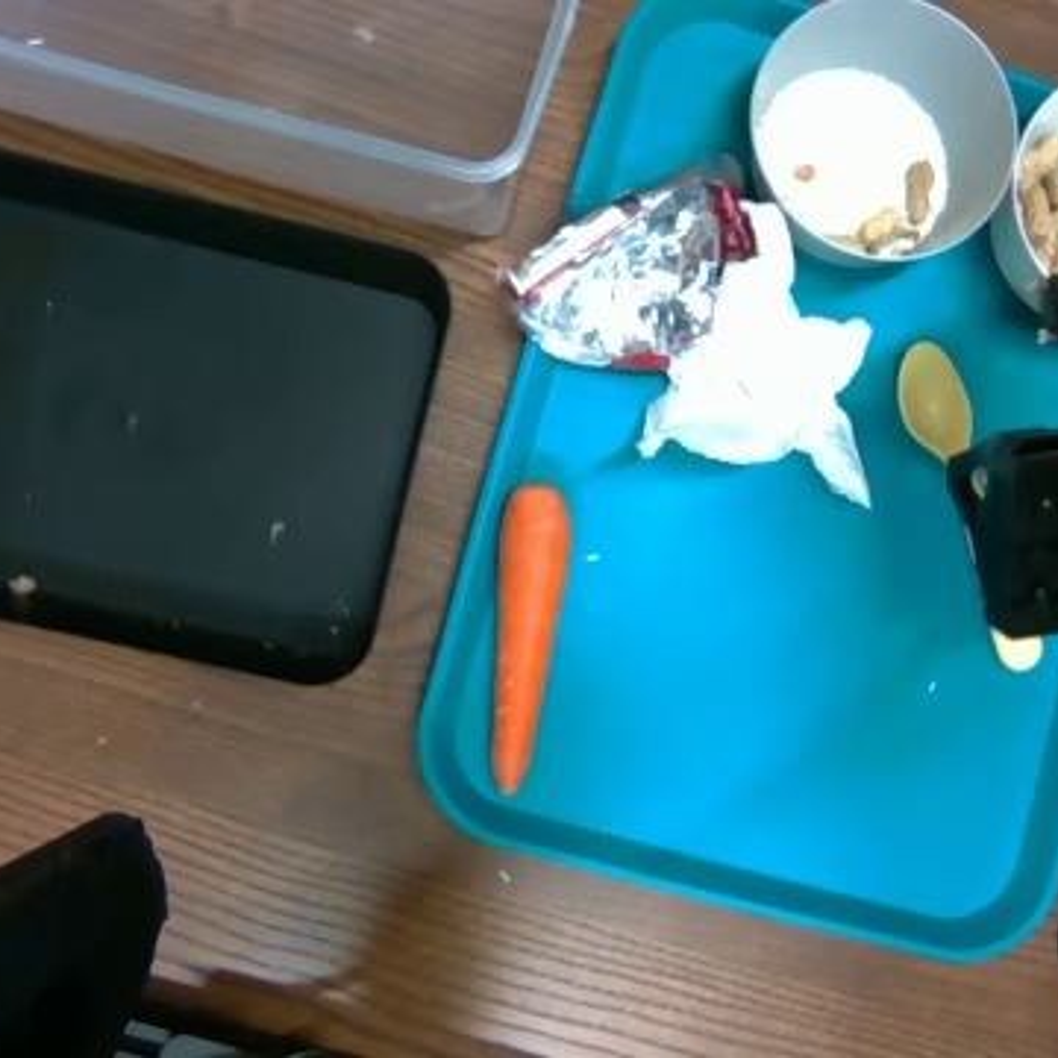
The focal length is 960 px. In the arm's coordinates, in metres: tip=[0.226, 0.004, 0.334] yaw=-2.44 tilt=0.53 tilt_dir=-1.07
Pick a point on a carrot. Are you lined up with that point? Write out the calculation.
Carrot: at (527, 627)
Where the gripper would land: (526, 653)
Error right in the image ≈ 0.000 m
Error up in the image ≈ 0.011 m
Image right, in the arm's axes = (cos(yaw), sin(yaw)) = (cos(-2.44), sin(-2.44)) = (-0.764, -0.645)
Image up, in the arm's axes = (-sin(yaw), cos(yaw)) = (0.645, -0.764)
Move = error right × image right + error up × image up = 0.000 × (-0.764, -0.645) + 0.011 × (0.645, -0.764) = (0.007, -0.008) m
New position = tip + move = (0.226, 0.004) + (0.007, -0.008) = (0.233, -0.004) m
Distance to move = √(0.007² + (-0.008)²) = 0.011 m
Lined up (within 0.02 m)? 0.011 < 0.02, so yes
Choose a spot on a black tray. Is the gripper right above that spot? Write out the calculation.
Black tray: at (83, 398)
Where the gripper would land: (526, 653)
Error right in the image ≈ -0.196 m
Error up in the image ≈ 0.111 m
Image right, in the arm's axes = (cos(yaw), sin(yaw)) = (cos(-2.44), sin(-2.44)) = (-0.764, -0.645)
Image up, in the arm's axes = (-sin(yaw), cos(yaw)) = (0.645, -0.764)
Move = error right × image right + error up × image up = -0.196 × (-0.764, -0.645) + 0.111 × (0.645, -0.764) = (0.221, 0.042) m
New position = tip + move = (0.226, 0.004) + (0.221, 0.042) = (0.447, 0.046) m
Distance to move = √(0.221² + 0.042²) = 0.225 m
Lined up (within 0.02 m)? 0.225 ≥ 0.02, so no
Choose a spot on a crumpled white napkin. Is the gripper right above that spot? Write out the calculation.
Crumpled white napkin: at (765, 383)
Where the gripper would land: (526, 653)
Error right in the image ≈ 0.104 m
Error up in the image ≈ 0.119 m
Image right, in the arm's axes = (cos(yaw), sin(yaw)) = (cos(-2.44), sin(-2.44)) = (-0.764, -0.645)
Image up, in the arm's axes = (-sin(yaw), cos(yaw)) = (0.645, -0.764)
Move = error right × image right + error up × image up = 0.104 × (-0.764, -0.645) + 0.119 × (0.645, -0.764) = (-0.003, -0.158) m
New position = tip + move = (0.226, 0.004) + (-0.003, -0.158) = (0.223, -0.154) m
Distance to move = √((-0.003)² + (-0.158)²) = 0.158 m
Lined up (within 0.02 m)? 0.158 ≥ 0.02, so no
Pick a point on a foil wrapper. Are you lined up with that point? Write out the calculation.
Foil wrapper: at (636, 265)
Where the gripper would land: (526, 653)
Error right in the image ≈ 0.044 m
Error up in the image ≈ 0.167 m
Image right, in the arm's axes = (cos(yaw), sin(yaw)) = (cos(-2.44), sin(-2.44)) = (-0.764, -0.645)
Image up, in the arm's axes = (-sin(yaw), cos(yaw)) = (0.645, -0.764)
Move = error right × image right + error up × image up = 0.044 × (-0.764, -0.645) + 0.167 × (0.645, -0.764) = (0.074, -0.156) m
New position = tip + move = (0.226, 0.004) + (0.074, -0.156) = (0.300, -0.152) m
Distance to move = √(0.074² + (-0.156)²) = 0.173 m
Lined up (within 0.02 m)? 0.173 ≥ 0.02, so no
